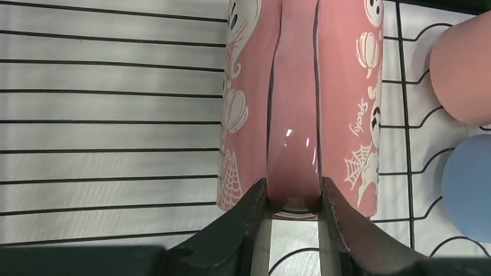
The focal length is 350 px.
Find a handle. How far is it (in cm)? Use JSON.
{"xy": [294, 168], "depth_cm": 13.7}
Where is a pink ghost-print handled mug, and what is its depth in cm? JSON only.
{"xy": [302, 86], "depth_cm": 14.2}
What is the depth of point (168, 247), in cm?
21.8
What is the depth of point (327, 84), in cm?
15.3
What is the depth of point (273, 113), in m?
0.14
